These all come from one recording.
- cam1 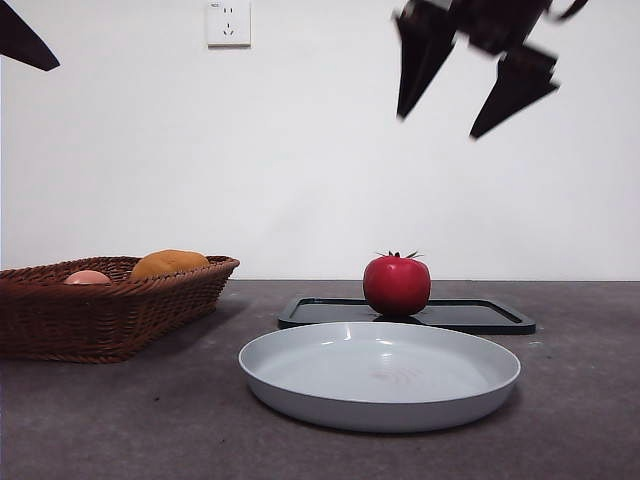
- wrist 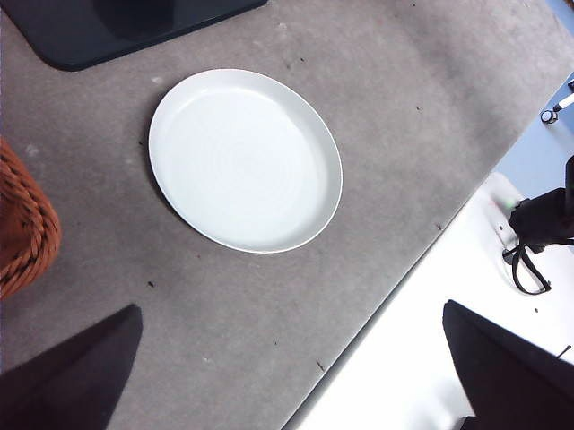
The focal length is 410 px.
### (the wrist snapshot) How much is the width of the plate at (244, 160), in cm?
The plate at (244, 160) has a width of 19 cm.

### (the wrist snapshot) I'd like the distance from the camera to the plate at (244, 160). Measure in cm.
The plate at (244, 160) is at a depth of 39 cm.

